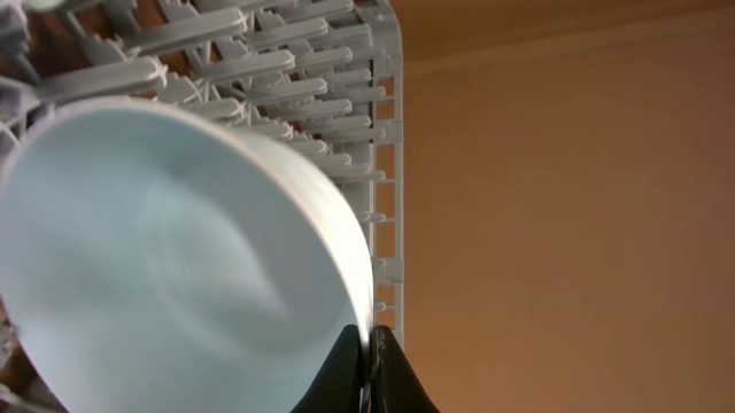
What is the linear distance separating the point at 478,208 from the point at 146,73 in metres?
0.545

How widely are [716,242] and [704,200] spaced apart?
2.35 inches

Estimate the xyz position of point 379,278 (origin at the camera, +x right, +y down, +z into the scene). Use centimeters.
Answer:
(2.1, 9.7, 50.1)

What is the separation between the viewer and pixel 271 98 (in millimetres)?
349

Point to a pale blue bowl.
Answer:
[172, 252]

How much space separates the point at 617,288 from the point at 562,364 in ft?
0.463

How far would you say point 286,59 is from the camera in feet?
0.864

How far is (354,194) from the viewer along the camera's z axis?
51.2 cm

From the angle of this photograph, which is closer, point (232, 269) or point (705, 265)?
point (232, 269)

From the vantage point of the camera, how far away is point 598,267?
21.90 inches

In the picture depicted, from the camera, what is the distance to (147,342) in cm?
13.9

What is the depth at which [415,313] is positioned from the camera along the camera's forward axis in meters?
0.644

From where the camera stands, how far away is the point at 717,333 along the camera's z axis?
0.501 metres

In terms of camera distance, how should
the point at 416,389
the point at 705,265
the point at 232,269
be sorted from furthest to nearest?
the point at 705,265 → the point at 232,269 → the point at 416,389

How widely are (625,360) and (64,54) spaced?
2.333 ft

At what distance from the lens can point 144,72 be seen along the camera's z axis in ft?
0.527

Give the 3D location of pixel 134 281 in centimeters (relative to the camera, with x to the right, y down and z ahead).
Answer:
(-8.6, 2.9, 14.0)

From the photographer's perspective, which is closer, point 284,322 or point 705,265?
point 284,322
